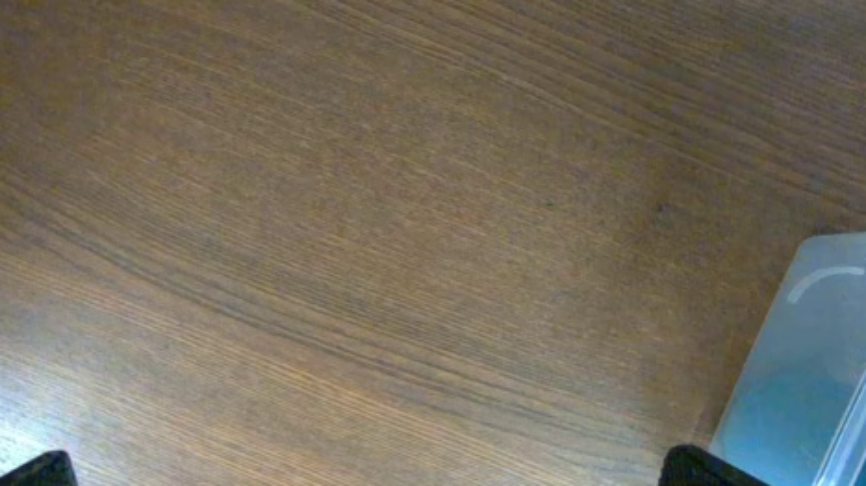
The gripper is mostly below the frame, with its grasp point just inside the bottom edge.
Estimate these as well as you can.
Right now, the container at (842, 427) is 20 centimetres from the gripper tips.
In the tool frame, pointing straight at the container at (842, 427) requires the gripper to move down.
